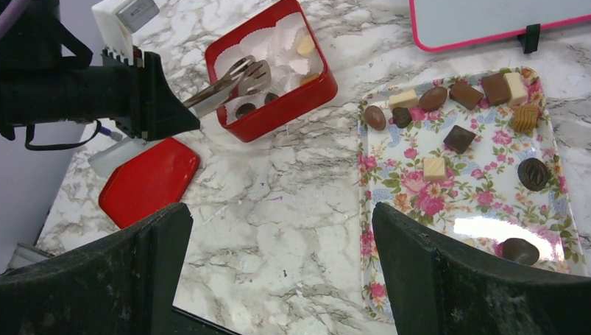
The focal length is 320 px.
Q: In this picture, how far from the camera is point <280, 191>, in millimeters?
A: The distance from the camera to point <280, 191> is 474 millimeters.
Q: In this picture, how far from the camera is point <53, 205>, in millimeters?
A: The distance from the camera to point <53, 205> is 689 millimeters.
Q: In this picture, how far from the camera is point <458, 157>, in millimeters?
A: The distance from the camera to point <458, 157> is 388 millimeters.
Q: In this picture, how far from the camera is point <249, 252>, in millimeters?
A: The distance from the camera to point <249, 252> is 462 millimeters.
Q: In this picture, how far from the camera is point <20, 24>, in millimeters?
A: The distance from the camera to point <20, 24> is 252 millimeters.
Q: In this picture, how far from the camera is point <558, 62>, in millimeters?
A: The distance from the camera to point <558, 62> is 382 millimeters.
